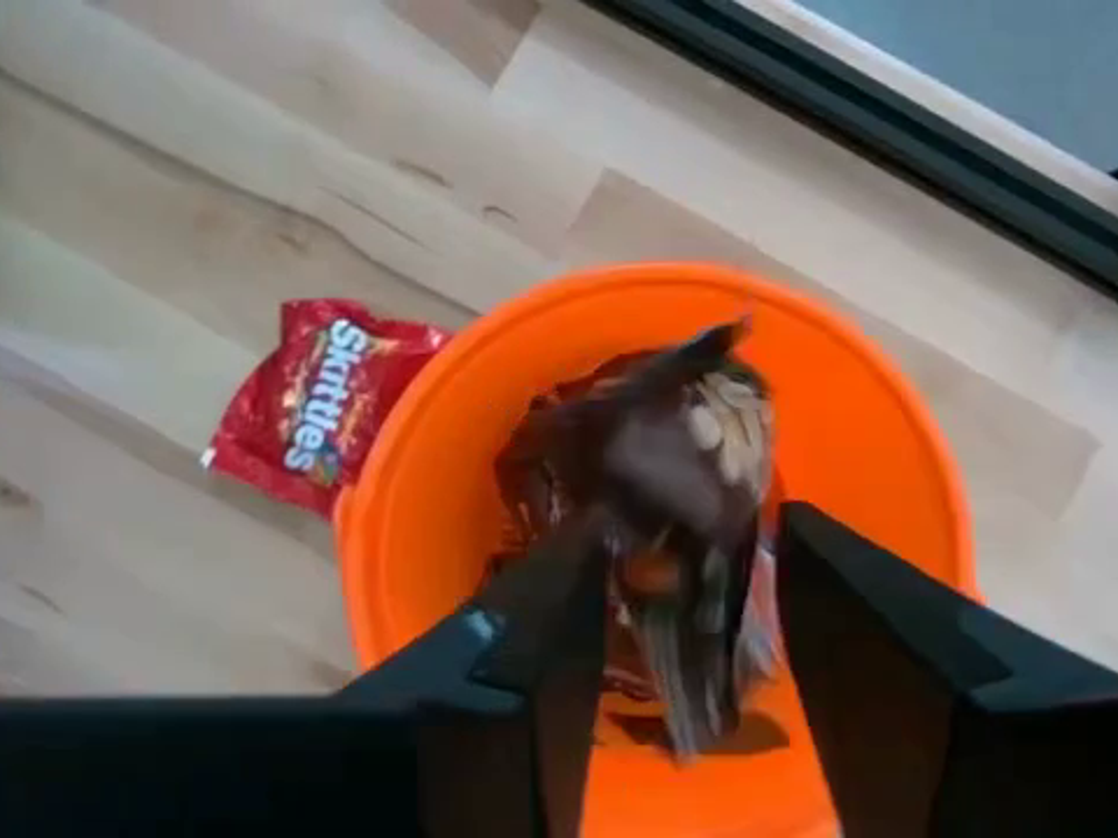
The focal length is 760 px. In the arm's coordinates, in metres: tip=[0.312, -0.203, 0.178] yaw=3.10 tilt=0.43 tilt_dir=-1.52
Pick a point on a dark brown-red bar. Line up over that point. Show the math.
Dark brown-red bar: at (685, 476)
Spot straight below the gripper: (708, 539)
Error right in the image ≈ -0.003 m
Error up in the image ≈ 0.009 m
Image right, in the arm's axes = (cos(yaw), sin(yaw)) = (cos(3.10), sin(3.10)) = (-0.999, 0.042)
Image up, in the arm's axes = (-sin(yaw), cos(yaw)) = (-0.042, -0.999)
Move = error right × image right + error up × image up = -0.003 × (-0.999, 0.042) + 0.009 × (-0.042, -0.999) = (0.003, -0.009) m
Goal = tip + move = (0.312, -0.203) + (0.003, -0.009) = (0.315, -0.212) m
Length of the move = √(0.003² + (-0.009)²) = 0.009 m
Lined up to begin with (within 0.02 m)? 0.009 < 0.02, so yes
